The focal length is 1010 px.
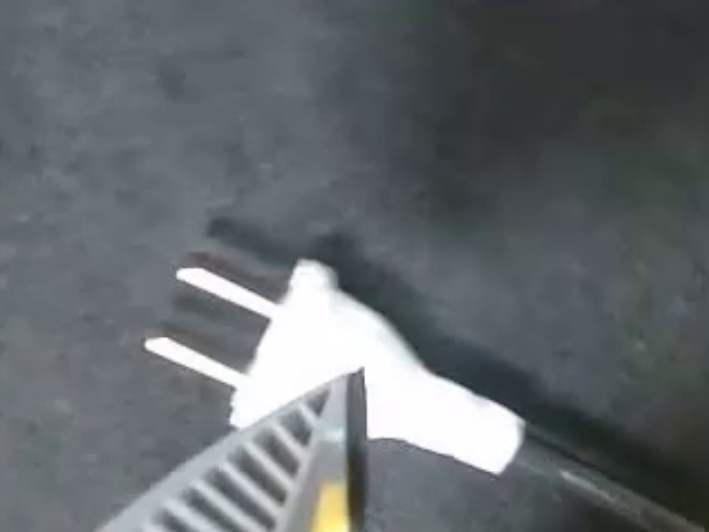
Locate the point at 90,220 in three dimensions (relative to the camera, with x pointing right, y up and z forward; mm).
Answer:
(-37, 7, 146)

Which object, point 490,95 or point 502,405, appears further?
point 502,405

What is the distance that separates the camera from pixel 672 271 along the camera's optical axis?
5.68 inches

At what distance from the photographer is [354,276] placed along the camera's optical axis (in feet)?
0.48

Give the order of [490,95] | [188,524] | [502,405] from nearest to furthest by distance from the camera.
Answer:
[188,524]
[490,95]
[502,405]

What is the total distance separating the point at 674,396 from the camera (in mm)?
153

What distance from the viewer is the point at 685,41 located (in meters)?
0.13

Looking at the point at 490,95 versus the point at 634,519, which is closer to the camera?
the point at 490,95

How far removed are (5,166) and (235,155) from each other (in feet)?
0.10

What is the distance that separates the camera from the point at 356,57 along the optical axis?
0.437 feet

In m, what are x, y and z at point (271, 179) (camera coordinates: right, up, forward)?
(-0.011, 0.012, 0.141)

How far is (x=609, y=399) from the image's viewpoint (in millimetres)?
154

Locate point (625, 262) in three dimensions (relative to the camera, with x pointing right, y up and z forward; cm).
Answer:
(3.9, 0.0, 14.4)

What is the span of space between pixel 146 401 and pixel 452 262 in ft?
0.17

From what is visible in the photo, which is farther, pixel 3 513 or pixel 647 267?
pixel 3 513

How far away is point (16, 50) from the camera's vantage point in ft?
0.45

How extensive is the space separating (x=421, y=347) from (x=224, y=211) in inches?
1.39

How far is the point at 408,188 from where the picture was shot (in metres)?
0.14

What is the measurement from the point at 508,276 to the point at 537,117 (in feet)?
0.08

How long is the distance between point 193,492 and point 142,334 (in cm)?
5.3

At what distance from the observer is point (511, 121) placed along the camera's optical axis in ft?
0.45

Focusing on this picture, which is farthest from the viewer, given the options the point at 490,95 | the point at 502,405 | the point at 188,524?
the point at 502,405

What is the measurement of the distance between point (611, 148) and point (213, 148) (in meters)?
0.05
